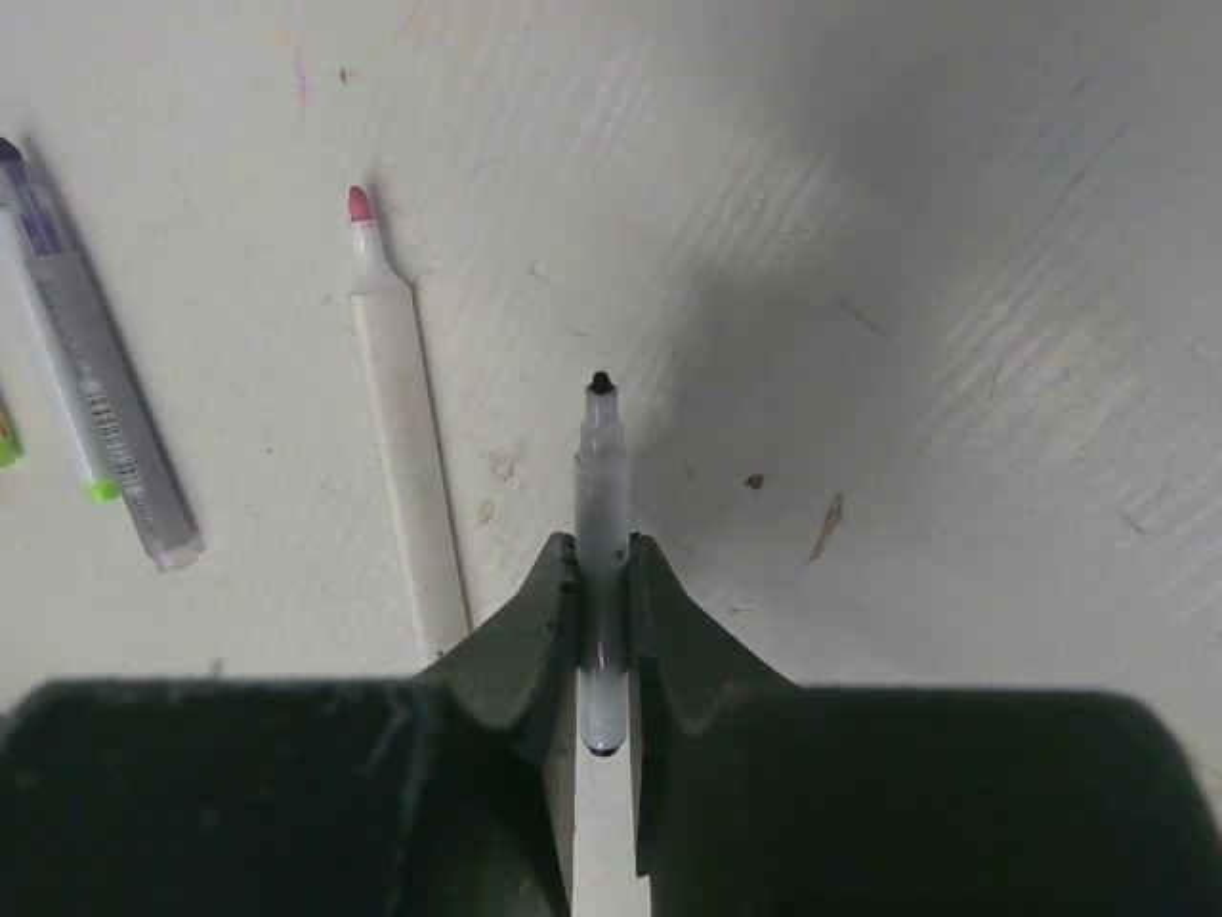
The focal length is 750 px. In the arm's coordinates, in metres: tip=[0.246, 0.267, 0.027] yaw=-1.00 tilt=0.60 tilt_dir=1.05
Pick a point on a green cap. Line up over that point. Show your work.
Green cap: at (104, 491)
Going straight down, the gripper lands at: (620, 533)
Offset right in the image: about -0.136 m
Offset up in the image: about -0.005 m, after correcting for the viewing angle (in raw pixels, the point is above the landing spot)
Image right, in the arm's axes = (cos(yaw), sin(yaw)) = (cos(-1.00), sin(-1.00)) = (0.540, -0.841)
Image up, in the arm's axes = (-sin(yaw), cos(yaw)) = (0.841, 0.540)
Move = offset right * image right + offset up * image up = -0.136 * (0.540, -0.841) + (-0.005) * (0.841, 0.540) = (-0.078, 0.112) m
Goal = tip + move = (0.246, 0.267) + (-0.078, 0.112) = (0.168, 0.379) m
Distance to move = sqrt((-0.078)^2 + 0.112^2) = 0.136 m
Lined up before moving (within 0.02 m)? 0.136 >= 0.02, so no
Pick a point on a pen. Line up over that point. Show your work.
Pen: at (58, 268)
Going straight down, the gripper lands at: (620, 533)
Offset right in the image: about -0.132 m
Offset up in the image: about 0.052 m
Image right, in the arm's axes = (cos(yaw), sin(yaw)) = (cos(-1.00), sin(-1.00)) = (0.540, -0.841)
Image up, in the arm's axes = (-sin(yaw), cos(yaw)) = (0.841, 0.540)
Move = offset right * image right + offset up * image up = -0.132 * (0.540, -0.841) + 0.052 * (0.841, 0.540) = (-0.028, 0.139) m
Goal = tip + move = (0.246, 0.267) + (-0.028, 0.139) = (0.218, 0.406) m
Distance to move = sqrt((-0.028)^2 + 0.139^2) = 0.142 m
Lined up before moving (within 0.02 m)? 0.142 >= 0.02, so no
